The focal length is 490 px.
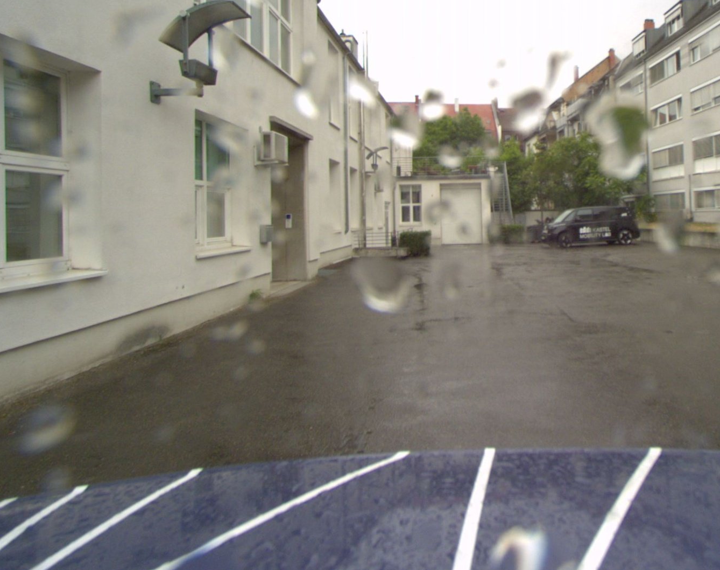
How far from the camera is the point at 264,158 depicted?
9.26 metres

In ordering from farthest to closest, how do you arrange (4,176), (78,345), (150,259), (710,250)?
(710,250)
(150,259)
(78,345)
(4,176)

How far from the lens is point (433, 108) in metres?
72.4

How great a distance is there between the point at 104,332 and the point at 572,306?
264 inches

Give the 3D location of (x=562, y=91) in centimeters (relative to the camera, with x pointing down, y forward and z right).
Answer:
(-2089, 4808, 2196)

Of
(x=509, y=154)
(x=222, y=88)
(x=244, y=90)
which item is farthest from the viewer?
(x=509, y=154)

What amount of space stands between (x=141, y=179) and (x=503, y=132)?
6782 cm

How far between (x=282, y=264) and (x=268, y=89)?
14.0ft

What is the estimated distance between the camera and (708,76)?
891 inches

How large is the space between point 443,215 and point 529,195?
12208mm

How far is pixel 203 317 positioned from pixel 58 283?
7.65ft

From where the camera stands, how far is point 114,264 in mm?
6359

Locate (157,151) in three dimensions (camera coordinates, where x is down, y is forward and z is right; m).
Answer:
(-1.74, 6.92, -2.44)

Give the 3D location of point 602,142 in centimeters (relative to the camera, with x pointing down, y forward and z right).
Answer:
(-1008, 3161, 1757)

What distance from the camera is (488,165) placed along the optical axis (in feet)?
104

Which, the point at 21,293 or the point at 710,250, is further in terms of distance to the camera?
the point at 710,250

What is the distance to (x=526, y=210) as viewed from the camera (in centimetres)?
3773

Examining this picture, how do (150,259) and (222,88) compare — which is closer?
(150,259)

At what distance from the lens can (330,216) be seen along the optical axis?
17672 millimetres

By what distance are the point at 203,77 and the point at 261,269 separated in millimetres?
3622

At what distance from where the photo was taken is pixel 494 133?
67914mm

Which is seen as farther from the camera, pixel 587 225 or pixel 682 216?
pixel 682 216

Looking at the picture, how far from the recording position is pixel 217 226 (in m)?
9.48
